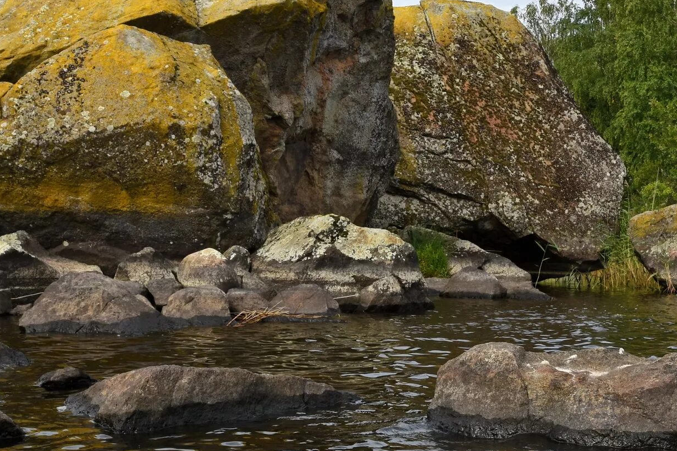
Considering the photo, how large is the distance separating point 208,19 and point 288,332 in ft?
32.3

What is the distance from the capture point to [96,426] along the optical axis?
364 inches

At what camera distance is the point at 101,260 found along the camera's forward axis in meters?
21.3

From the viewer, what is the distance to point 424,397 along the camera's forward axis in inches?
426

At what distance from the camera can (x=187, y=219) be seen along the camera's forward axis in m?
21.1

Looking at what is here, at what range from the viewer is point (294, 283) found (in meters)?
21.9

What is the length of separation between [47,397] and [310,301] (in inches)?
366

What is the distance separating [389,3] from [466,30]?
6.71 m

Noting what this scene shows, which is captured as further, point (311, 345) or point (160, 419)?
point (311, 345)

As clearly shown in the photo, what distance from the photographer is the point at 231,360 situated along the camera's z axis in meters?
13.1

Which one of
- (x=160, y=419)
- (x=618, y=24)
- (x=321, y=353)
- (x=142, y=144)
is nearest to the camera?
(x=160, y=419)

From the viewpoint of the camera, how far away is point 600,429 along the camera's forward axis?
8.50 meters

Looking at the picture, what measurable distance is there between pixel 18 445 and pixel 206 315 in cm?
916

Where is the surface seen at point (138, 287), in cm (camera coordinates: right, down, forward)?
(-356, 110, 1812)

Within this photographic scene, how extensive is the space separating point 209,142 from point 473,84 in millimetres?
16021

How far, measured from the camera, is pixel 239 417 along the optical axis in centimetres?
954

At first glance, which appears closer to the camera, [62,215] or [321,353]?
[321,353]

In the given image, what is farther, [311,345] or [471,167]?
[471,167]

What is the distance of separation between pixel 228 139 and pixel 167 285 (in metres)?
3.65

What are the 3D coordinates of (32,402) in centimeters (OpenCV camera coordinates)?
(-312, 180, 1037)

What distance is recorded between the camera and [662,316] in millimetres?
20540

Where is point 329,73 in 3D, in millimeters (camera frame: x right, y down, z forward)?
(-262, -4179, 28052)

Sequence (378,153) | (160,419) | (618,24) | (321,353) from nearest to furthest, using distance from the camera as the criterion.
1. (160,419)
2. (321,353)
3. (378,153)
4. (618,24)
